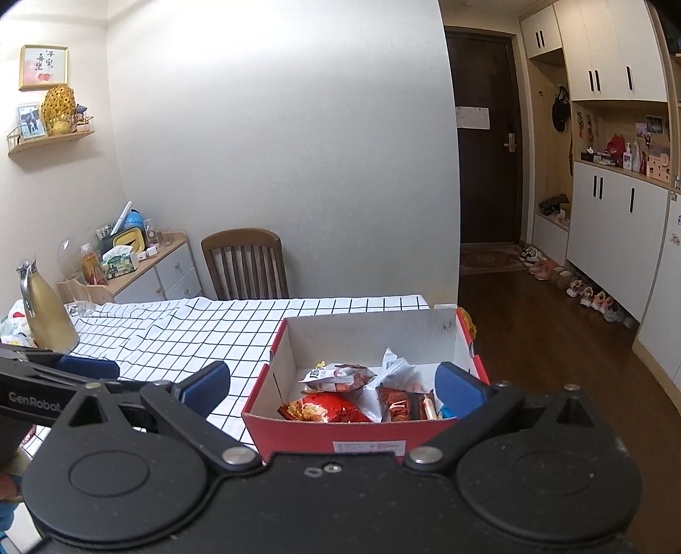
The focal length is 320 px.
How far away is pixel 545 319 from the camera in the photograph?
1669 millimetres

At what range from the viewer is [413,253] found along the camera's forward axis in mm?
1327

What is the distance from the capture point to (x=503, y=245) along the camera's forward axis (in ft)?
8.765

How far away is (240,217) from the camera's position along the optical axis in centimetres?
132.2

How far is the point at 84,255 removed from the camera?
0.861 m

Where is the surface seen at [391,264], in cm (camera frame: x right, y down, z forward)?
(24.8, -11.2, 136.1)

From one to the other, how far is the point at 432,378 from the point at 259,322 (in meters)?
0.385

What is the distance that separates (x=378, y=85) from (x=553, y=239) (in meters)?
2.008

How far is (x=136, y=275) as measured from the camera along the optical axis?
3.324 ft

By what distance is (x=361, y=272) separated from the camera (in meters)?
1.390

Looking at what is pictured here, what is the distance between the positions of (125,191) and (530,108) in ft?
9.917

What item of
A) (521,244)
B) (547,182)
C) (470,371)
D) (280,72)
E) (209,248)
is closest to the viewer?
(470,371)

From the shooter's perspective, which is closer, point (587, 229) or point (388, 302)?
point (388, 302)

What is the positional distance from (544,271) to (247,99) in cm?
232.2

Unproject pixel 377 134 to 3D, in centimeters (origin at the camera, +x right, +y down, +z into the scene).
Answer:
(16.8, -60.4, 111.9)

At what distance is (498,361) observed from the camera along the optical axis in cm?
144.3

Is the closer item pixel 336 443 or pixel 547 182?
pixel 336 443

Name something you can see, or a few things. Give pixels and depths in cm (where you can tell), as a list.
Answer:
- gold jug (43, 307)
- red bag (332, 409): 36.0 cm
